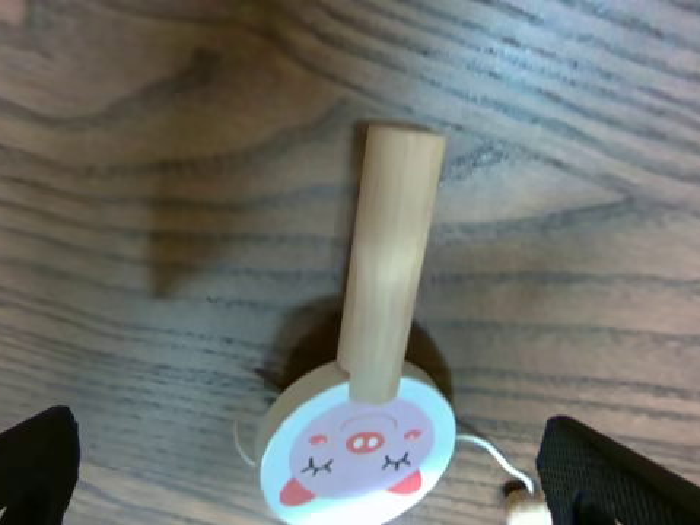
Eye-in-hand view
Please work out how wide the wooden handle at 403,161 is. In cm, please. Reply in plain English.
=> The span of the wooden handle at 403,161 from edge to edge is 1.5 cm.
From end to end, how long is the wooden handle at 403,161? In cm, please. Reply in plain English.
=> The longest measurement of the wooden handle at 403,161 is around 6.0 cm.
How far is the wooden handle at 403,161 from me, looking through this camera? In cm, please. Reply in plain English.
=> Seen from the camera, the wooden handle at 403,161 lies at a depth of 9.4 cm.
